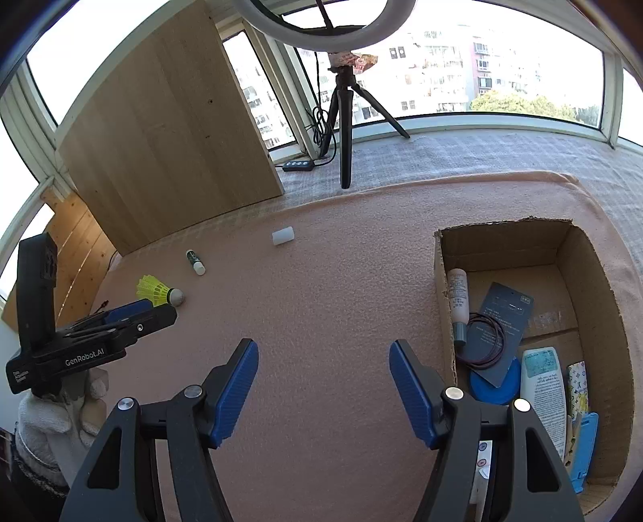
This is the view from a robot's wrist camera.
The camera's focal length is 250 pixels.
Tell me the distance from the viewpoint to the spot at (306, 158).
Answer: 46.7 centimetres
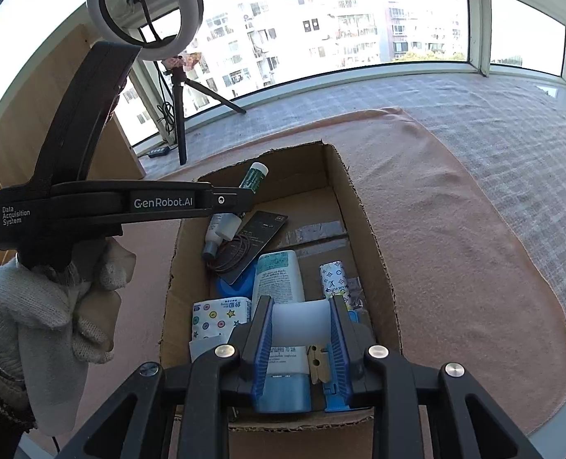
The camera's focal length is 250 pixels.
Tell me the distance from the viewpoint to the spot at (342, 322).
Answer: 8.6 centimetres
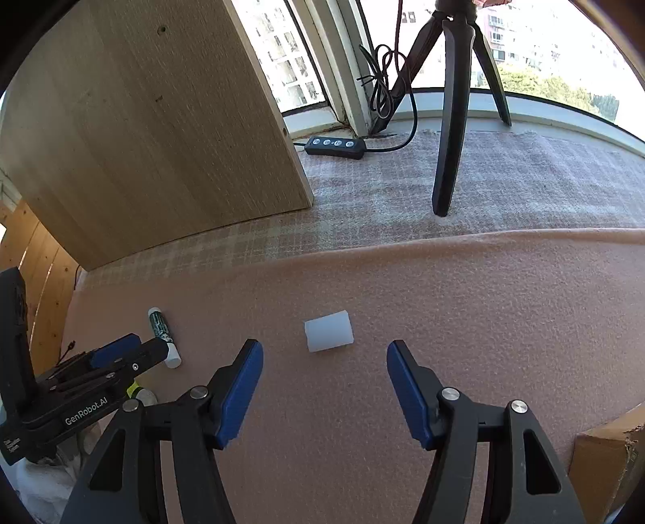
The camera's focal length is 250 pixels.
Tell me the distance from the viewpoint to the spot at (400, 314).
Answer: 15.5 centimetres
